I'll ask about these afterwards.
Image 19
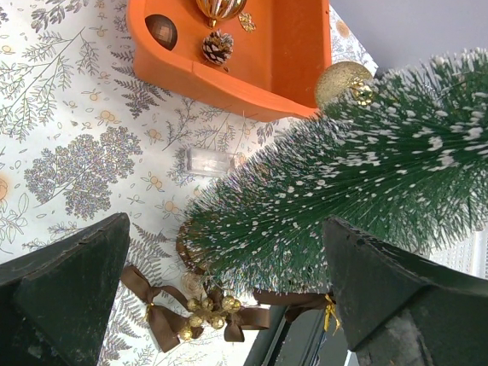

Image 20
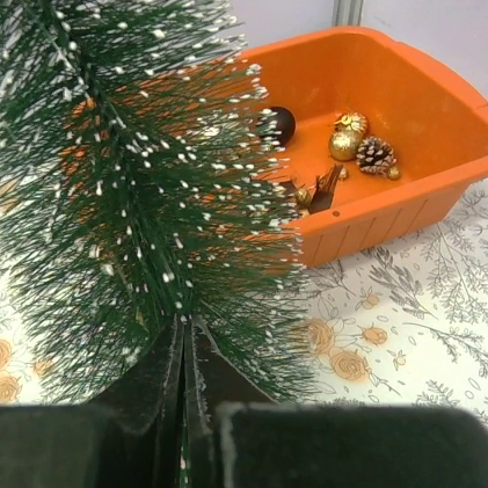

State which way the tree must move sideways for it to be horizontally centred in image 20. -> right
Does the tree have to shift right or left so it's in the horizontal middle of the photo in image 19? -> left
